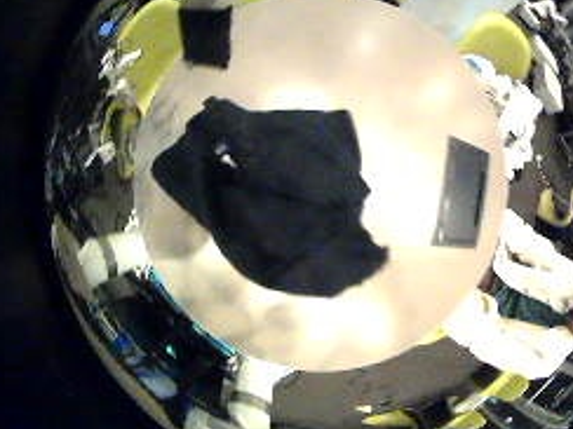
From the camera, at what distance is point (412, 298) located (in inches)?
11.34

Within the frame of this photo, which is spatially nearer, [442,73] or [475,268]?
[442,73]

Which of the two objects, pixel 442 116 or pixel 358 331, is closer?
pixel 442 116

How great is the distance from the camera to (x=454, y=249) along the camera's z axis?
256mm

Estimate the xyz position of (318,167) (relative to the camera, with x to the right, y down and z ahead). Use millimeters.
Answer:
(44, -68, 251)

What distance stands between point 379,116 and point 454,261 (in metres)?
0.35

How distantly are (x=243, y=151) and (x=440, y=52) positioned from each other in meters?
0.49

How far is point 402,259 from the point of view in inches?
11.03

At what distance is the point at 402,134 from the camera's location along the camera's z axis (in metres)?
0.24

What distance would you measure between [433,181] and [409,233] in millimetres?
111

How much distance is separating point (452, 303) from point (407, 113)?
0.45 m

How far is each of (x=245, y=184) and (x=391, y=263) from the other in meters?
0.28

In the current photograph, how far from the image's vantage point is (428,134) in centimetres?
23.2

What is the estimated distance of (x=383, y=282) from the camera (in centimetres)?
29.3

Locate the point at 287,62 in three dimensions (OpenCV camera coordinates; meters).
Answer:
(-0.024, -0.278, 0.266)

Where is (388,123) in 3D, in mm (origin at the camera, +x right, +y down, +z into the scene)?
(172, -162, 246)

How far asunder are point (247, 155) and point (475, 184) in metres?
0.45

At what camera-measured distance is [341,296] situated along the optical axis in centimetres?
31.1

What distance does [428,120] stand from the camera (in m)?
0.23

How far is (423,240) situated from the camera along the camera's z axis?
0.27 metres
